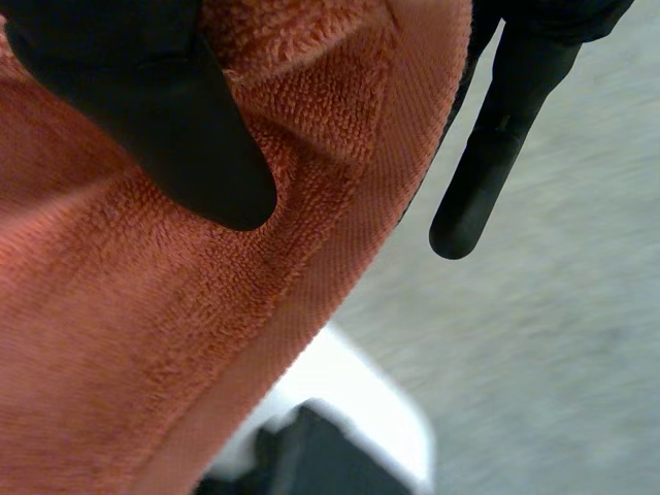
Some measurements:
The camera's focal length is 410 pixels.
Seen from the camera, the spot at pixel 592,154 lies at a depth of 0.476 metres.
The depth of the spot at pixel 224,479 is 0.298 metres.
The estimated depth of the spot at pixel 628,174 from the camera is 0.471 metres.
